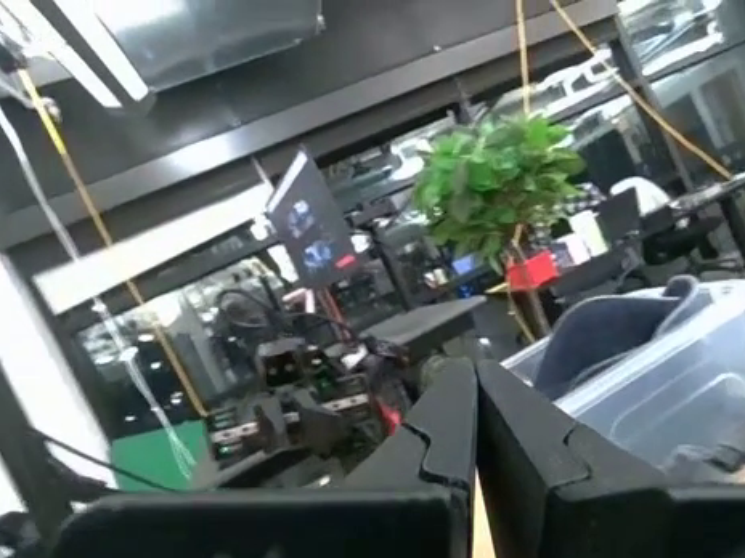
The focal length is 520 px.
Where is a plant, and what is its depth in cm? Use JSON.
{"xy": [501, 169], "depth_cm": 63.8}
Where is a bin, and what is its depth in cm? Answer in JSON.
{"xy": [712, 369], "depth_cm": 41.8}
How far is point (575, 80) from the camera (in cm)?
432.2
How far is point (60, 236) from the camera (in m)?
3.550
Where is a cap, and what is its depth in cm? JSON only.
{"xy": [601, 329], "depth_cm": 45.6}
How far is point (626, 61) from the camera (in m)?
4.353
